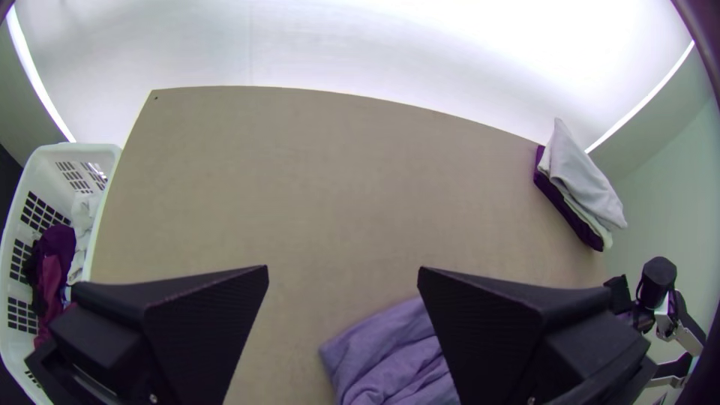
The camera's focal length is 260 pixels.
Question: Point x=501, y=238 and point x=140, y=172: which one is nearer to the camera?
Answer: point x=140, y=172

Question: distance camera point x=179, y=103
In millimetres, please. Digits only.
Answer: 375

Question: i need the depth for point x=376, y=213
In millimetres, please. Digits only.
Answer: 368

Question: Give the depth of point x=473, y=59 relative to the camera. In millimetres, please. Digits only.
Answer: 422

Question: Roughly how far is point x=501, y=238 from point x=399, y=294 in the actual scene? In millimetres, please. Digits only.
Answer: 233

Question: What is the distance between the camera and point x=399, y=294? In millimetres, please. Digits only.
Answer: 328

